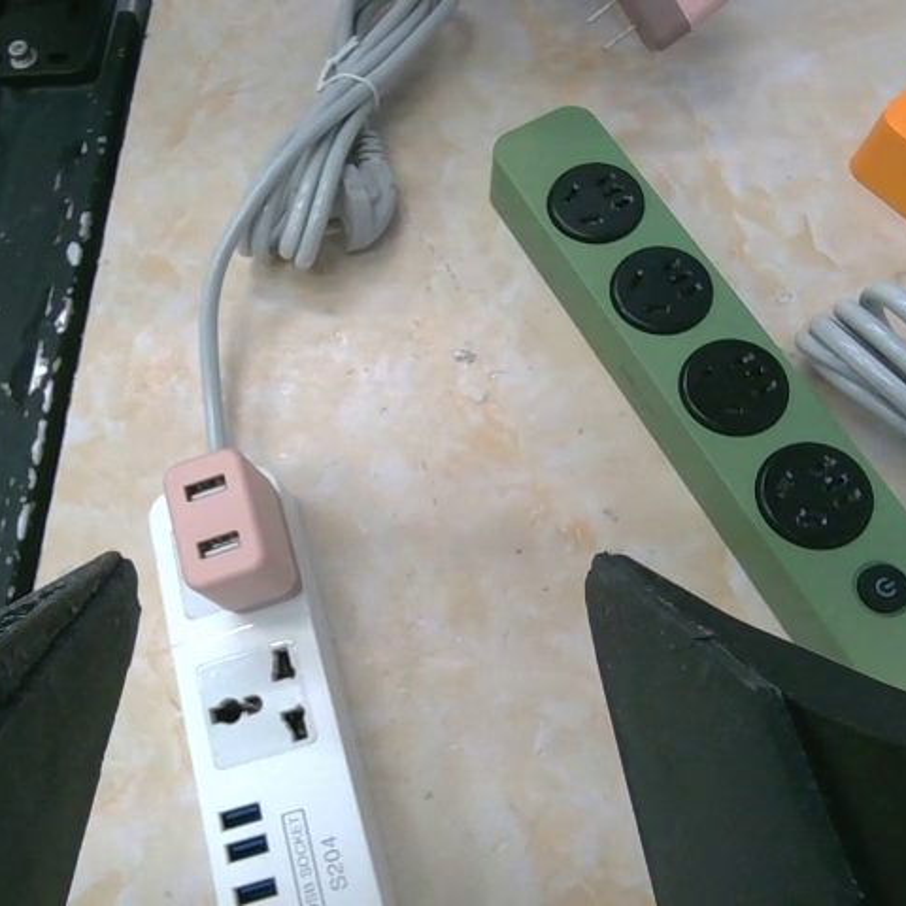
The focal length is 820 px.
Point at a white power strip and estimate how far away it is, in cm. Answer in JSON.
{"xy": [285, 816], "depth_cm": 24.8}
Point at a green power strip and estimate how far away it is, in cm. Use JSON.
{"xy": [869, 599], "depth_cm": 25.2}
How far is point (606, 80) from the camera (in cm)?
36.9
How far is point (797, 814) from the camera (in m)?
0.077
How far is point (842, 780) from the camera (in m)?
0.069
